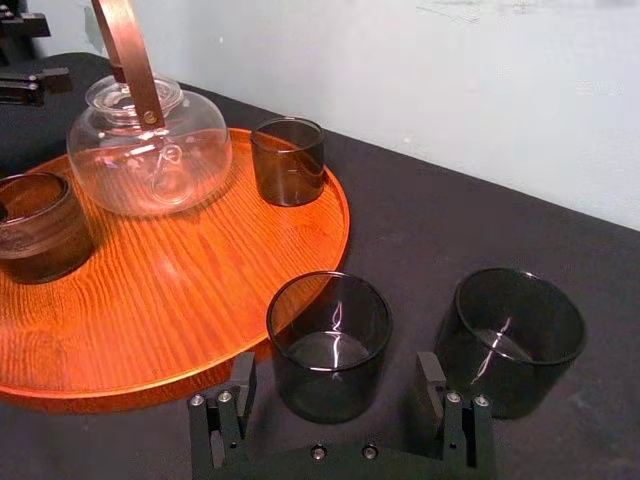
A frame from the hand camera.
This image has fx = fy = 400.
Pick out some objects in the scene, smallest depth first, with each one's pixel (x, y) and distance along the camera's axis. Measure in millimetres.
dark glass cup: [506, 336]; 258 mm
dark glass cup: [329, 332]; 264 mm
dark glass cup: [44, 234]; 274 mm
round wooden tray: [162, 308]; 278 mm
clear glass teapot: [142, 144]; 314 mm
dark glass cup: [288, 153]; 331 mm

